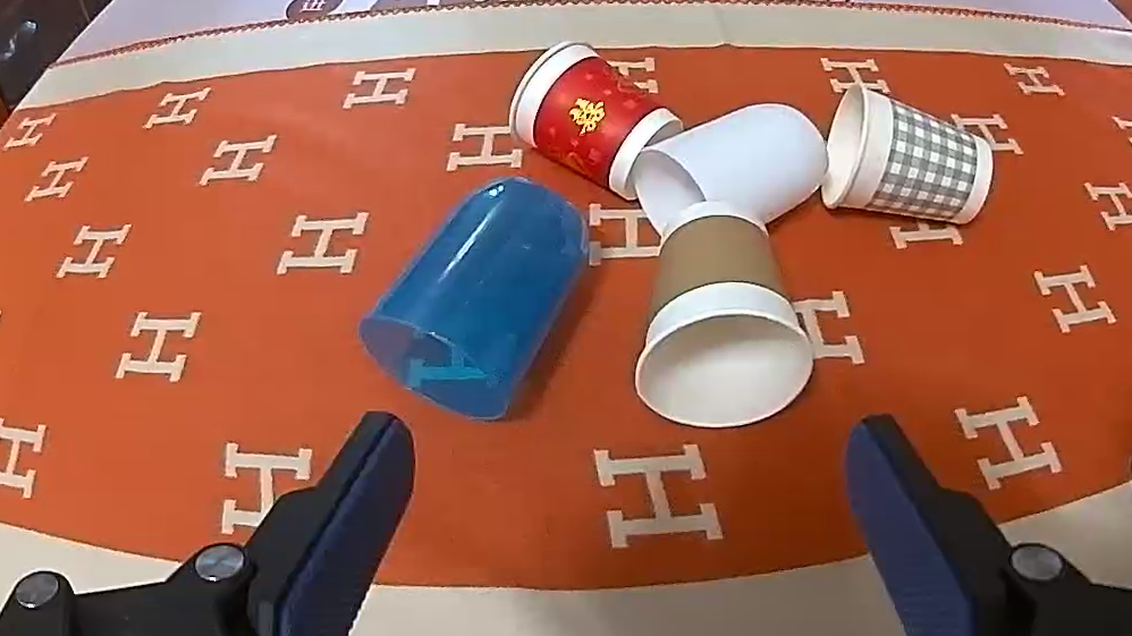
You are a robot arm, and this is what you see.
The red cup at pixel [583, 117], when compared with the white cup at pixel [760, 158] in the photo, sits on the left.
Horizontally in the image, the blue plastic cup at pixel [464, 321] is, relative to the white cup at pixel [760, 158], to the left.
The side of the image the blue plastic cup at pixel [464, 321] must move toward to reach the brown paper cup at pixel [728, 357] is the right.
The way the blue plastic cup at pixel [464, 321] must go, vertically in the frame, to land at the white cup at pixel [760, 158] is up.
